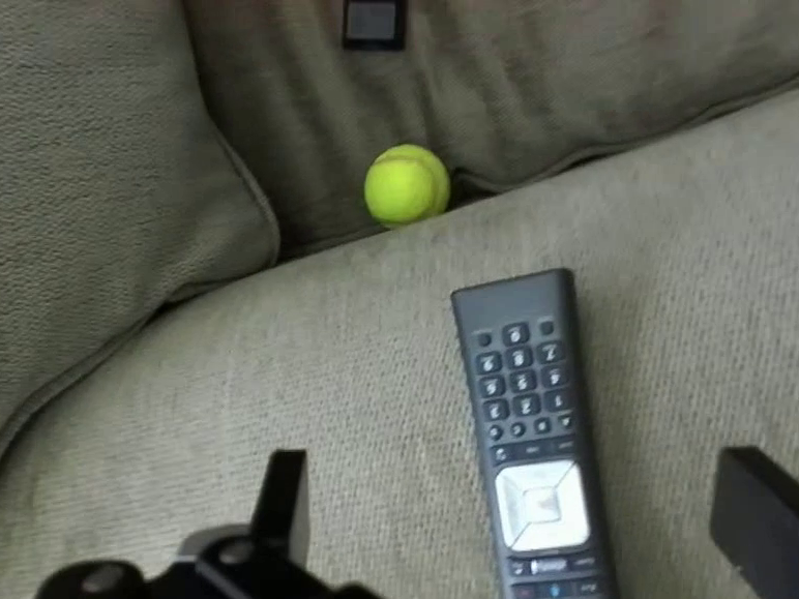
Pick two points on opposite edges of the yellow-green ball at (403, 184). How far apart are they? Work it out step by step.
Real span ~ 6.1 cm
Edges: (365, 196), (445, 172)
Span in pixels = sqrt((445 - 365)**2 + (196 - 172)**2) = 84 px
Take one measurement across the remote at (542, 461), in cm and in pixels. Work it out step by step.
Real span ~ 4.5 cm
Edges: (481, 472), (593, 453)
Span in pixels = sqrt((593 - 481)**2 + (472 - 453)**2) = 114 px
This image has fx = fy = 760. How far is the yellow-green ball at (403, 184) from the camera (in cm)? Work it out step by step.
Distance = focal length * real span / span in pixels = 760 * 6.1 / 84 = 55.2 cm
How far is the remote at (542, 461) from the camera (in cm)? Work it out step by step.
Distance = focal length * real span / span in pixels = 760 * 4.5 / 114 = 30.0 cm
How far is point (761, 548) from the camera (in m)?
0.141
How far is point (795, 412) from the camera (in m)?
0.299
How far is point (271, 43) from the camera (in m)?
0.567
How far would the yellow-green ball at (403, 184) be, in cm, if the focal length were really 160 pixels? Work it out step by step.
Distance = focal length * real span / span in pixels = 160 * 6.1 / 84 = 11.6 cm
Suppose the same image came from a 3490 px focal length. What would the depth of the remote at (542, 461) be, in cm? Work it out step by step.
Distance = focal length * real span / span in pixels = 3490 * 4.5 / 114 = 137.8 cm
